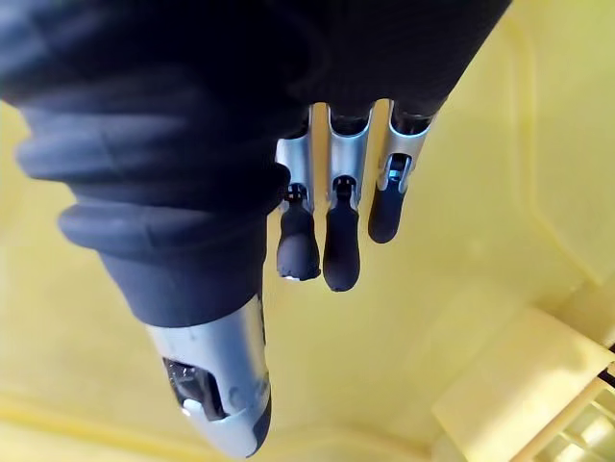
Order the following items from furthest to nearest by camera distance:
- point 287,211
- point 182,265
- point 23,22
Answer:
point 287,211 > point 182,265 > point 23,22

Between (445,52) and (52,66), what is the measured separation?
7.4 cm

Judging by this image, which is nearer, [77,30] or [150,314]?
[77,30]

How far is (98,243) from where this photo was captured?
2.37 inches

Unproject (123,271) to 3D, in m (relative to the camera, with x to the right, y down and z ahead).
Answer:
(-0.040, 0.007, 0.066)

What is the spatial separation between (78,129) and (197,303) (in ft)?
0.13

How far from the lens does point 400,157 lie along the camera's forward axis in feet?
0.41

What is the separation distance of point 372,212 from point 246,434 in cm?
10.4

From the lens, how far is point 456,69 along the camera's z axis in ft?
0.23

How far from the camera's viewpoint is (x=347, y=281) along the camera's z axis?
0.13 m

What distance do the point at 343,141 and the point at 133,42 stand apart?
8.5cm

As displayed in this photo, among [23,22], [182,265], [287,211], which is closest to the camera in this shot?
[23,22]

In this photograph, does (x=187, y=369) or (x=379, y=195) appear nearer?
(x=187, y=369)

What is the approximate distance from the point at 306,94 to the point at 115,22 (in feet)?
0.11

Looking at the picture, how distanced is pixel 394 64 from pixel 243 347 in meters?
0.08

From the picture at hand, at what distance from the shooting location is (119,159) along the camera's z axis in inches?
1.95

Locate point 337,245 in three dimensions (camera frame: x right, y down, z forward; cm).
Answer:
(1.6, 0.2, 12.7)

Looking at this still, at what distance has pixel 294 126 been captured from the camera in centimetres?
6.5

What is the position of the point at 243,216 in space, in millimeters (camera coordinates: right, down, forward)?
(-12, -5, 60)

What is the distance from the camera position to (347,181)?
128mm

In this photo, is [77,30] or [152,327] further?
[152,327]

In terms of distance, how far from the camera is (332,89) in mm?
66

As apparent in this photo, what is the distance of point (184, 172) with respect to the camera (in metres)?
0.05
